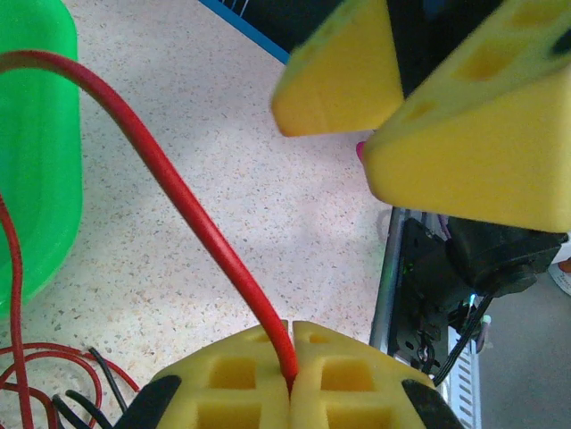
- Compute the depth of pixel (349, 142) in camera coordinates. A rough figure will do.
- Depth: 0.52m.
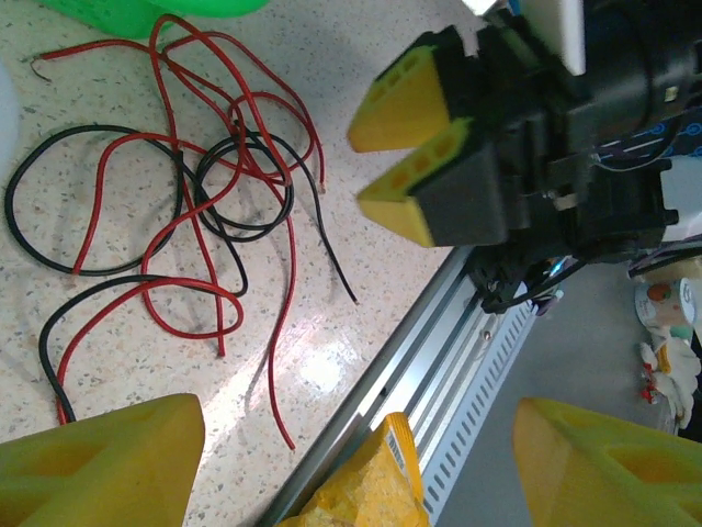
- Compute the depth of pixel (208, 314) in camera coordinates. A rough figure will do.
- Depth: 0.26m.
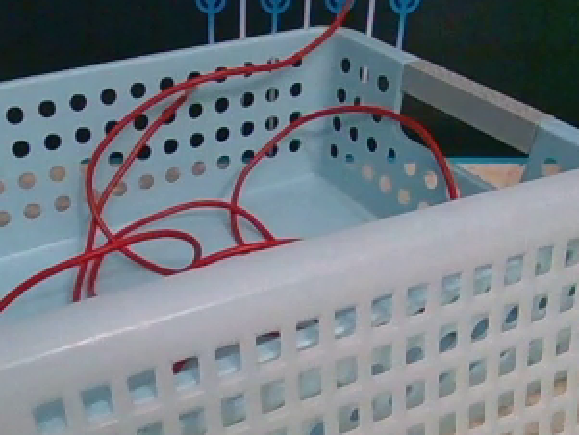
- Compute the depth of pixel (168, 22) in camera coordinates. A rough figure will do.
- Depth: 0.44m.
